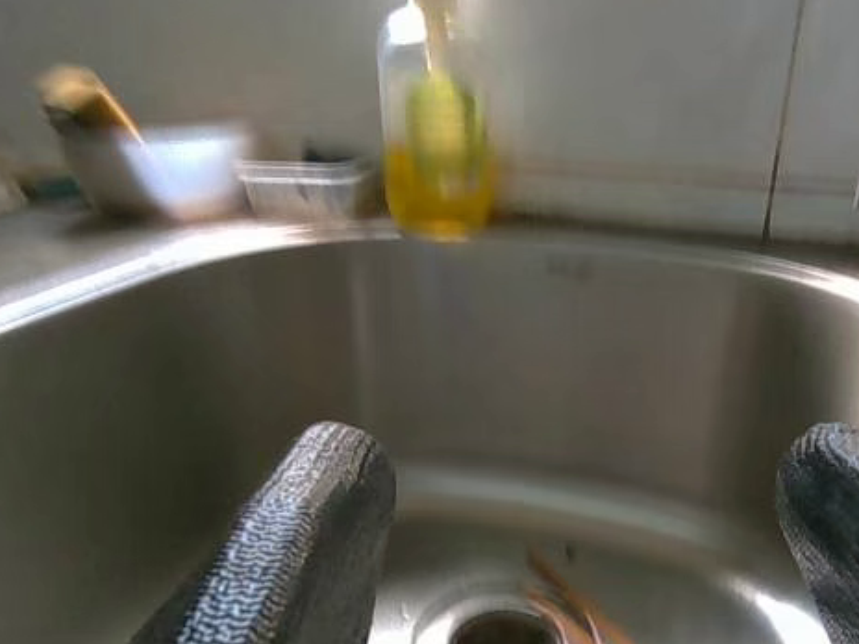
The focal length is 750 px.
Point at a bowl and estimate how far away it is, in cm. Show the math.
Location: (176, 174)
Edge pixels: (74, 176), (235, 172)
Size in pixels = √((235 − 74)² + (176 − 172)²) = 161 px
Actual size ≈ 10.5 cm
Distance = focal length × actual size ÷ size in pixels = 750 × 10.5 ÷ 161 = 48.9 cm
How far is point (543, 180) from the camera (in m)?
0.51
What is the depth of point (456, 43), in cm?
44.7
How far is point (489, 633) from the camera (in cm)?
43.9
